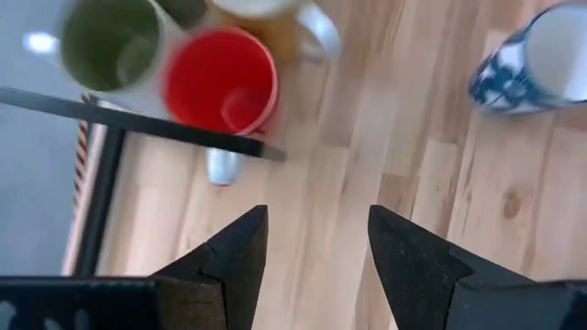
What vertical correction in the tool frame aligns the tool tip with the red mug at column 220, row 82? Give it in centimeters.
up by 3.6
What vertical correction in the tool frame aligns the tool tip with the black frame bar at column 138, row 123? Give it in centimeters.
up by 1.8
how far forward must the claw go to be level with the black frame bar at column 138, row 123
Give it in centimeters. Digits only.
8.8
